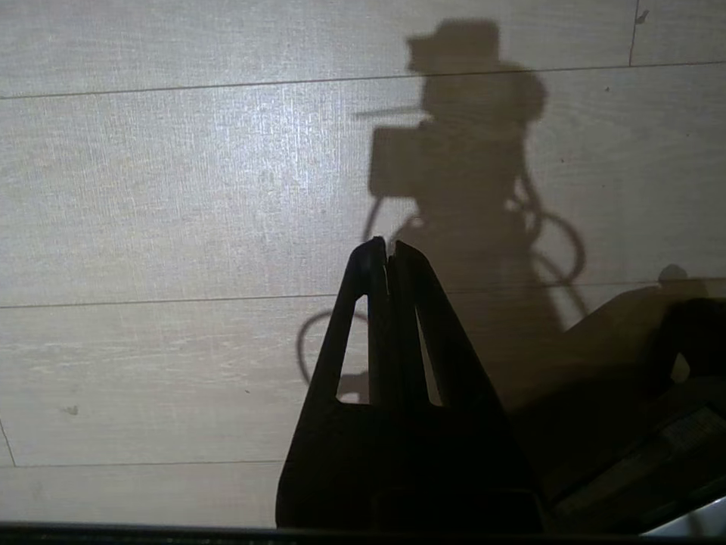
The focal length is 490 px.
Give the depth of point (271,444) relative to the camera. Roughly is fine.
~54 cm
Depth to point (299,374), please. Roughly is fine.
~51 cm
For this image, determine the depth of point (293,347). Roughly is fine.
~50 cm
the camera and point (606,161) more than 20 cm apart? (yes/no)
Yes
Using depth, how far is point (311,307) from point (293,347)? Roughly is fine.
~5 cm
Give the 3D distance separating point (620,126) and point (606,161). Roughly is fine.
~3 cm
Range to point (533,256)? Roughly is fine.
~47 cm
